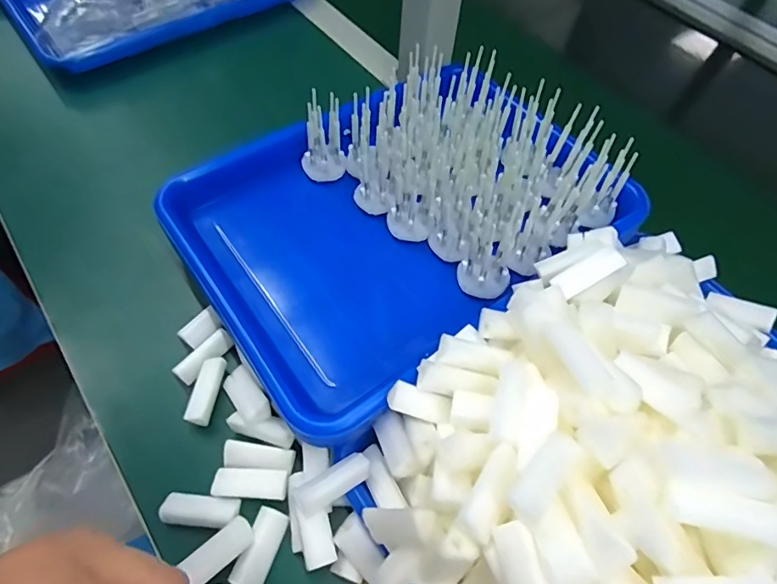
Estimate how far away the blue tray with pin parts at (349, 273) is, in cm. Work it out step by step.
Edge pixels: (162, 186), (384, 411)
Physical size ~ 25.4 cm
Size in the image = sqrt((384 - 162)**2 + (411 - 186)**2) = 316 px
Focal length ~ 490 px
Distance = focal length * physical size / size in the image = 490 * 25.4 / 316 = 39.4 cm
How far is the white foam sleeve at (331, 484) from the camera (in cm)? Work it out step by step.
Edge pixels: (297, 505), (369, 461)
Physical size ~ 5.1 cm
Size in the image = sqrt((369 - 297)**2 + (505 - 461)**2) = 84 px
Distance = focal length * physical size / size in the image = 490 * 5.1 / 84 = 29.8 cm
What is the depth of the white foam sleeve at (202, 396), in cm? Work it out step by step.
Edge pixels: (216, 357), (194, 424)
Physical size ~ 5.0 cm
Size in the image = sqrt((216 - 194)**2 + (424 - 357)**2) = 71 px
Distance = focal length * physical size / size in the image = 490 * 5.0 / 71 = 34.5 cm
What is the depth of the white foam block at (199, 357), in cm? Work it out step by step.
Edge pixels: (179, 379), (228, 334)
Physical size ~ 4.9 cm
Size in the image = sqrt((228 - 179)**2 + (379 - 334)**2) = 67 px
Distance = focal length * physical size / size in the image = 490 * 4.9 / 67 = 35.8 cm
